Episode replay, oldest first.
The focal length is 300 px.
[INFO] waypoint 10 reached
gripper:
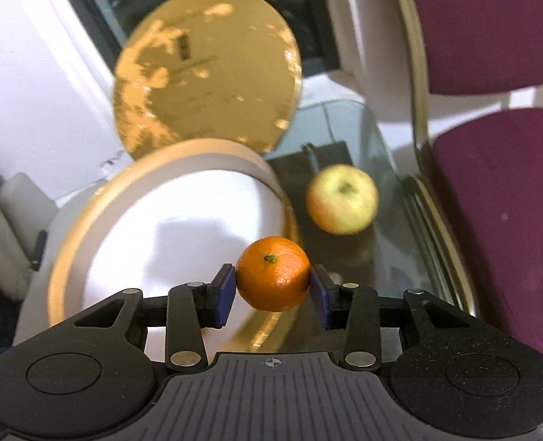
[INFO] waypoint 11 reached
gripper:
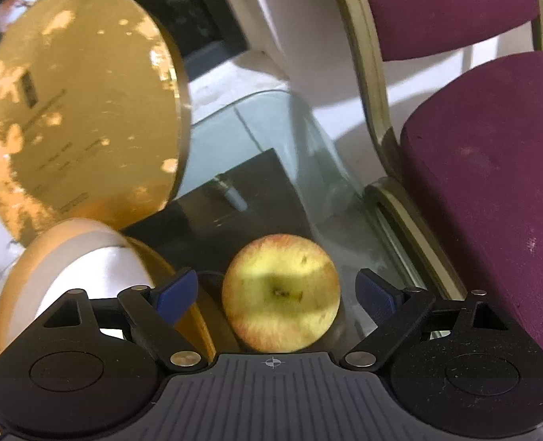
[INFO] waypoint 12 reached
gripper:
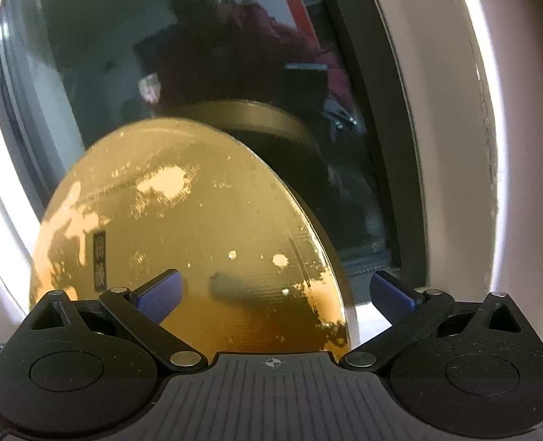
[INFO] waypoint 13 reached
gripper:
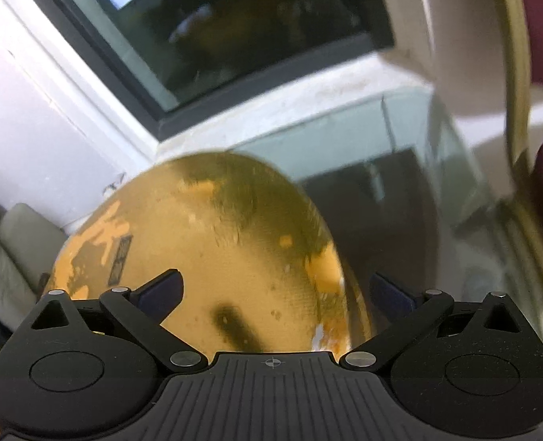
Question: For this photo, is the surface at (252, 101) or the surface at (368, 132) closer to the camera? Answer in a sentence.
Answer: In this photo, of the surface at (252, 101) and the surface at (368, 132), the one closer to the camera is the surface at (368, 132).

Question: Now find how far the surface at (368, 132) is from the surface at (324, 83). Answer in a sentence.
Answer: A string stretched from the surface at (324, 83) to the surface at (368, 132) would measure 132 mm.

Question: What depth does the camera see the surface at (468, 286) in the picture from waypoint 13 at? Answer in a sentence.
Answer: The surface at (468, 286) in the picture from waypoint 13 lies at roughly 248 mm from the camera.

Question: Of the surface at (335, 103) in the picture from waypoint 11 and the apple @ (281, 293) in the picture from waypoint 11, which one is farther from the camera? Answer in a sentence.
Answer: Of the apple @ (281, 293) in the picture from waypoint 11 and the surface at (335, 103) in the picture from waypoint 11, the more distant from the viewpoint is the surface at (335, 103) in the picture from waypoint 11.

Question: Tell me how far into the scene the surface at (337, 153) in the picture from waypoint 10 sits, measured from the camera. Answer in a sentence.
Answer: Along the camera's viewing axis, the surface at (337, 153) in the picture from waypoint 10 is 495 mm out.

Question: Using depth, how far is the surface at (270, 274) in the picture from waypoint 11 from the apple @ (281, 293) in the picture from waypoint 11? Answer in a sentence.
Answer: Taking depth into account, the surface at (270, 274) in the picture from waypoint 11 and the apple @ (281, 293) in the picture from waypoint 11 are 12 mm apart.

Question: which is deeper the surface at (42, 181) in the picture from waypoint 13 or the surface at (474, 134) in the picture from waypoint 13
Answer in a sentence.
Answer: In terms of distance to the camera, between the surface at (42, 181) in the picture from waypoint 13 and the surface at (474, 134) in the picture from waypoint 13 the larger belongs to the surface at (42, 181) in the picture from waypoint 13.

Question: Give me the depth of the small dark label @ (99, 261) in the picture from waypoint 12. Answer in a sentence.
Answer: The camera sees the small dark label @ (99, 261) in the picture from waypoint 12 at a depth of 202 mm.

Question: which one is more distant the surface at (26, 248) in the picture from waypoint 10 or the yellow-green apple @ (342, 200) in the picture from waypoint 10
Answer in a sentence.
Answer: Of the surface at (26, 248) in the picture from waypoint 10 and the yellow-green apple @ (342, 200) in the picture from waypoint 10, the one sitting further away is the surface at (26, 248) in the picture from waypoint 10.

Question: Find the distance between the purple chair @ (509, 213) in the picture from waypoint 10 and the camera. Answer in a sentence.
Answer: The image puts the purple chair @ (509, 213) in the picture from waypoint 10 at a depth of 286 mm.

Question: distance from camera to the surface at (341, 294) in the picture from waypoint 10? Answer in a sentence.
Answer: The surface at (341, 294) in the picture from waypoint 10 has a depth from the camera of 102 mm.

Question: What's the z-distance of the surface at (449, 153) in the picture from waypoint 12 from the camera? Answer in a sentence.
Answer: Looking through the camera, the surface at (449, 153) in the picture from waypoint 12 is about 208 mm away.

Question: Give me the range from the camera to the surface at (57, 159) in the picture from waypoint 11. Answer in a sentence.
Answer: The surface at (57, 159) in the picture from waypoint 11 is at a depth of 280 mm.

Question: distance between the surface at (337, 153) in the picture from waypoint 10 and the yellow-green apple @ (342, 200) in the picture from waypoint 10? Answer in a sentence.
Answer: The actual distance between the surface at (337, 153) in the picture from waypoint 10 and the yellow-green apple @ (342, 200) in the picture from waypoint 10 is close to 215 mm.

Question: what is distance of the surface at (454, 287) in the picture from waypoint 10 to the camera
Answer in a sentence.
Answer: The camera sees the surface at (454, 287) in the picture from waypoint 10 at a depth of 310 mm.

